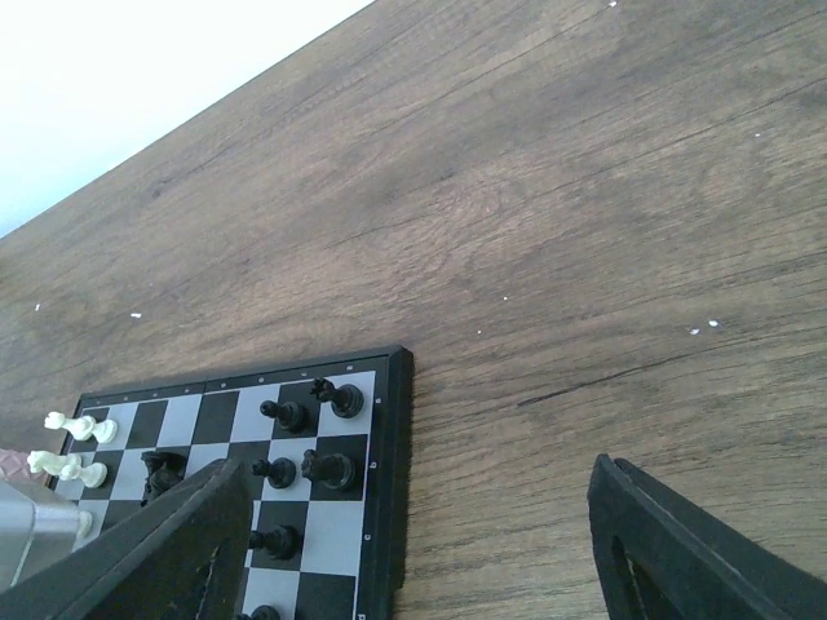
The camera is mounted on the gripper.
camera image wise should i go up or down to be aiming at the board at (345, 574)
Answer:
down
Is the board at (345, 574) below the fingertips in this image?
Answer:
yes
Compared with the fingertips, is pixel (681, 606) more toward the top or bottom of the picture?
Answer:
bottom
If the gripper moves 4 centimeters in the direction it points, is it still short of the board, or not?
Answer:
yes
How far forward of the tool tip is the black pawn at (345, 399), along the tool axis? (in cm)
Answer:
13.8
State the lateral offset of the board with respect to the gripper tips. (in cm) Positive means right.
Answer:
-3.2
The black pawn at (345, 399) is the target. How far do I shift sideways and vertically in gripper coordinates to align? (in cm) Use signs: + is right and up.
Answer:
(-3.6, -7.7)
